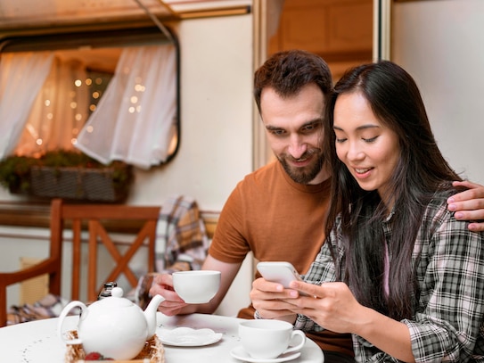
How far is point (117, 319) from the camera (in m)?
1.428
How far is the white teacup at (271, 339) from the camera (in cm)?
151.5
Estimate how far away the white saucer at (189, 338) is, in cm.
174.6
